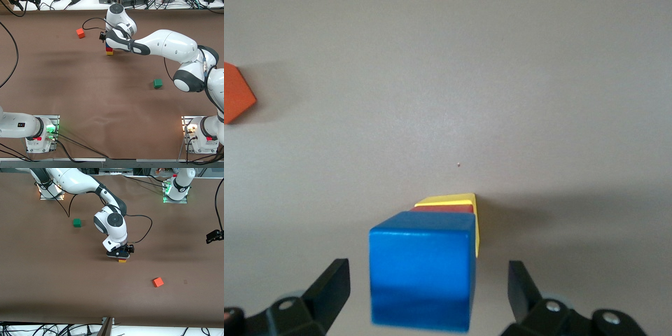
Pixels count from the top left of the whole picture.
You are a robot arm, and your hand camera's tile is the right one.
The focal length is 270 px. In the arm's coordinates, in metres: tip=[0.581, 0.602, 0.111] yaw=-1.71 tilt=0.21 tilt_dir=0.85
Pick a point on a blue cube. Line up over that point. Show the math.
Blue cube: pixel (422, 269)
Where the gripper would land: (432, 267)
Offset right in the image ≈ 0.006 m, after correcting for the viewing angle (in raw pixels, the point is left of the landing spot)
Offset up in the image ≈ 0.015 m
Image right, in the arm's axes = (cos(yaw), sin(yaw)) = (cos(-1.71), sin(-1.71)) = (-0.139, -0.990)
Image up, in the arm's axes = (-sin(yaw), cos(yaw)) = (0.990, -0.139)
Move = offset right * image right + offset up * image up = 0.006 * (-0.139, -0.990) + 0.015 * (0.990, -0.139) = (0.014, -0.008) m
New position = tip + move = (0.581, 0.602) + (0.014, -0.008) = (0.595, 0.594) m
Length of the move = sqrt(0.014^2 + (-0.008)^2) = 0.016 m
Lined up before moving (within 0.02 m)? 0.016 < 0.02, so yes
